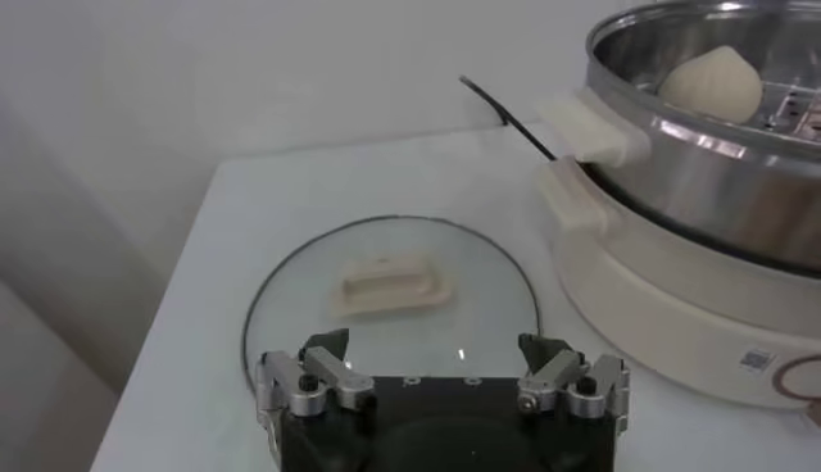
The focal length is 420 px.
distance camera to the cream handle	39.7 cm.
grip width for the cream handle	5.0 cm.
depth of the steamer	25.1 cm.
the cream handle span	9.9 cm.
